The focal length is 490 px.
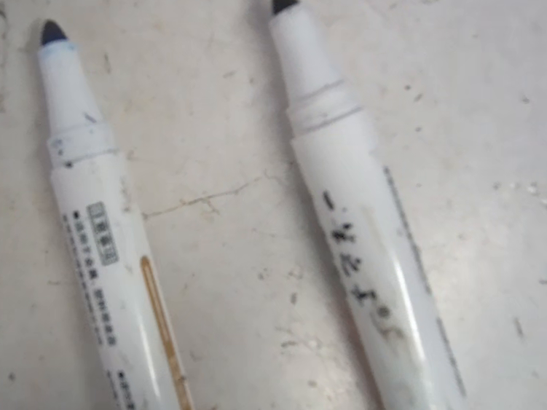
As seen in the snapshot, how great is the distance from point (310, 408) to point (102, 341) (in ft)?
0.145

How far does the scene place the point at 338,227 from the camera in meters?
0.090

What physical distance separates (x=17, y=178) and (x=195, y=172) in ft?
0.111

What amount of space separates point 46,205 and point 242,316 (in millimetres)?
43

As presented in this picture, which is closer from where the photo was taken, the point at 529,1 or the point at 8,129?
the point at 8,129

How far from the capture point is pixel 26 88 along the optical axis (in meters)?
0.085

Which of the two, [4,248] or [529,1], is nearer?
[4,248]

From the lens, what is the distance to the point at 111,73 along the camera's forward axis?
0.088 metres

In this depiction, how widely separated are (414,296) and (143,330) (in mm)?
48

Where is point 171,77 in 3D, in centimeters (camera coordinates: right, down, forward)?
(-2.0, -2.2, 9.1)

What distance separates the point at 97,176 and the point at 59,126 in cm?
1.1

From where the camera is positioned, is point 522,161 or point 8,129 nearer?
point 8,129

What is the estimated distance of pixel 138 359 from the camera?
0.267 ft

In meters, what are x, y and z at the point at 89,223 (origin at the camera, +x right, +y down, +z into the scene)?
(-0.032, 0.003, 0.080)

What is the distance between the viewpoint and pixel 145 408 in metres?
0.082

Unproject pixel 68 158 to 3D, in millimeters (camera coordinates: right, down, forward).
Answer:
(-35, -8, 80)

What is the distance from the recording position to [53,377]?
88 mm

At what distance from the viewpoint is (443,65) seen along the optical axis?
0.102 m

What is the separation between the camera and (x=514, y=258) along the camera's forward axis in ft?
0.353

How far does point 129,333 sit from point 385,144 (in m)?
0.058

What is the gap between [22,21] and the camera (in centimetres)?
8.4
